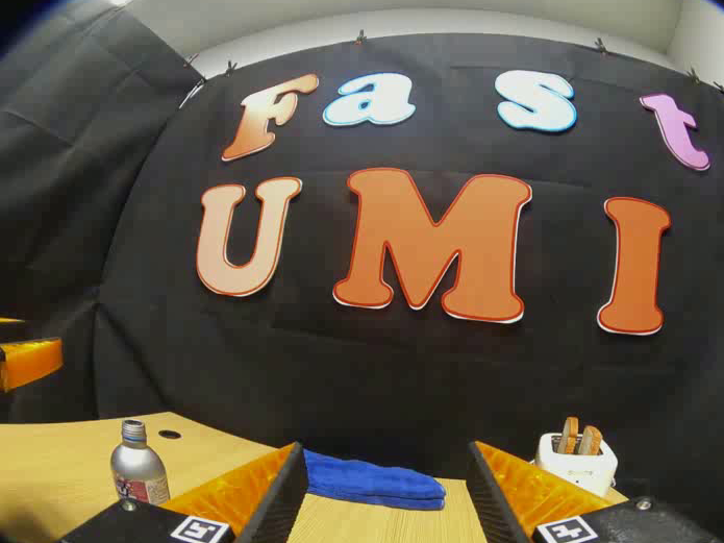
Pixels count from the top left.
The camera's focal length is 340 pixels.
For the point at (266, 196) and the point at (335, 517), whose distance to the camera is larger? -> point at (266, 196)
For the point at (382, 404) and the point at (173, 325), whose distance to the camera is larger? -> point at (173, 325)
For the point at (195, 337) and the point at (600, 442), whose distance to the camera is larger? -> point at (195, 337)
